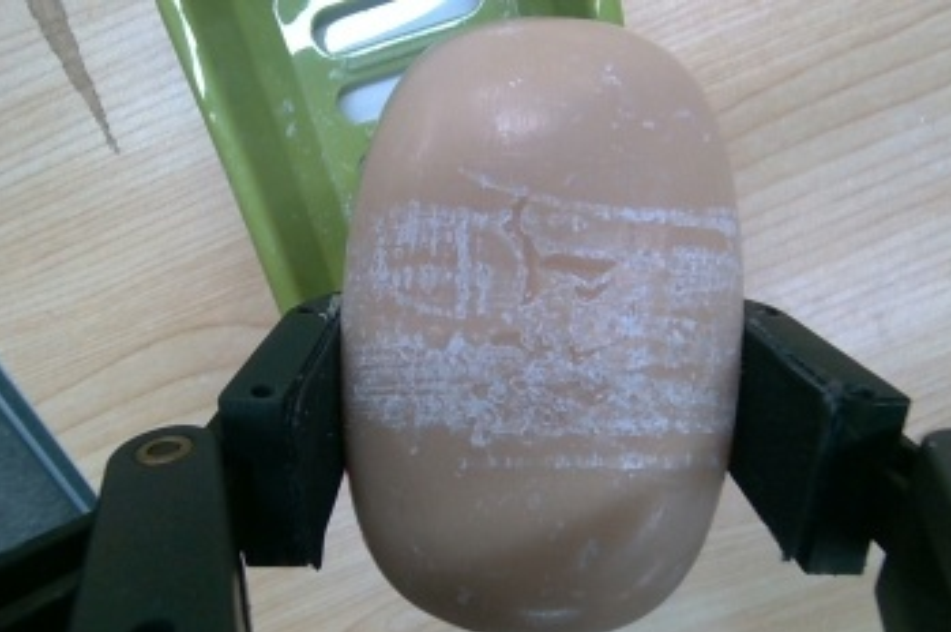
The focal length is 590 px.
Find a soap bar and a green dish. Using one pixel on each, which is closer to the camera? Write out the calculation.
Soap bar: pixel (543, 311), depth ≈ 6.7 cm
Green dish: pixel (273, 72), depth ≈ 14.6 cm
Comparison: 6.7 < 14.6
Closer to the camera: soap bar
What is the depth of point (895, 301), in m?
0.178
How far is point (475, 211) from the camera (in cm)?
6.7
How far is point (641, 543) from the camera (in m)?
0.075
